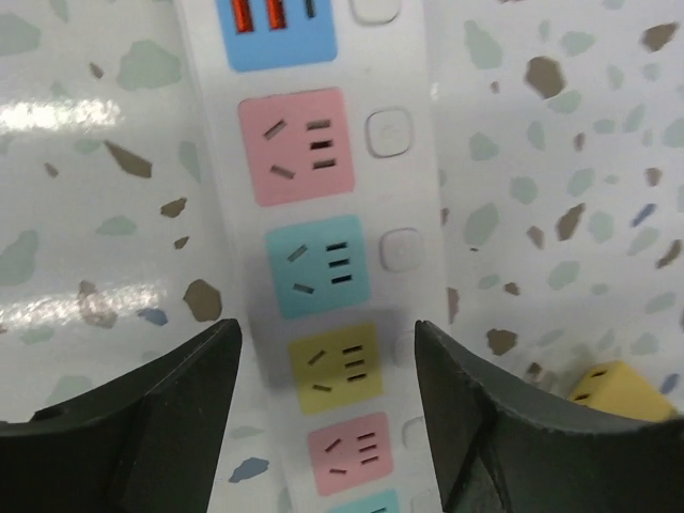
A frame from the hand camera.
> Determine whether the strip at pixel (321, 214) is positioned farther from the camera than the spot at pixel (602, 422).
yes
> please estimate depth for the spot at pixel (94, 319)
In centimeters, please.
16.4 cm
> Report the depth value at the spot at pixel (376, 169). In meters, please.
0.146 m
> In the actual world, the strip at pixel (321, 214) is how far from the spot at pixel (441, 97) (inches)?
3.0 in
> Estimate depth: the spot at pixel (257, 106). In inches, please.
5.2 in
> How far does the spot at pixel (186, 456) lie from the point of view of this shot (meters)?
0.097 m
